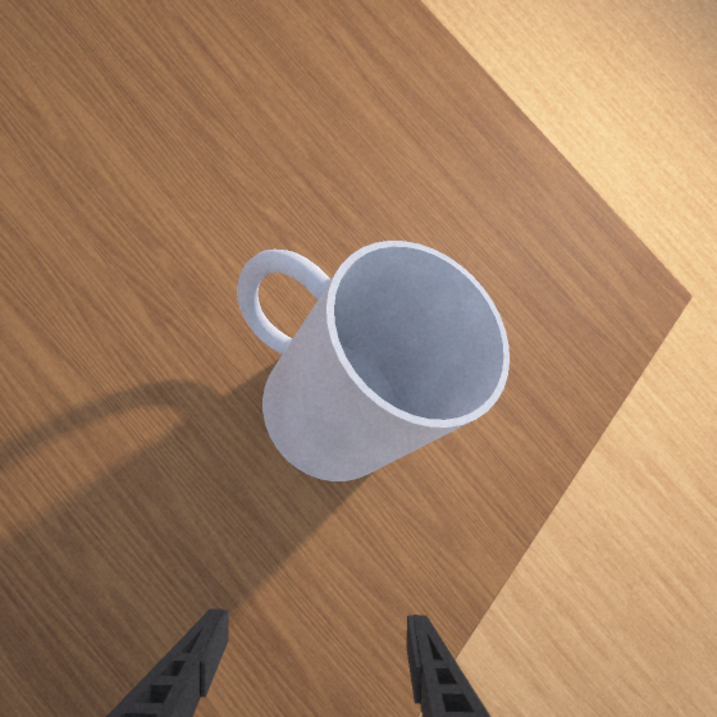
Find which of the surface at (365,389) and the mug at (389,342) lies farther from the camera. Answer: The mug at (389,342).
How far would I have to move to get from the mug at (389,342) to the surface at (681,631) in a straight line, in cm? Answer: About 125.5 centimetres.
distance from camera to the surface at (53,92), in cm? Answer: About 30.4 centimetres.
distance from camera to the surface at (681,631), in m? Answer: About 1.135 metres.
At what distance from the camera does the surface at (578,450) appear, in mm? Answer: About 353 millimetres.
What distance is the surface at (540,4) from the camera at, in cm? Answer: About 211.5 centimetres.
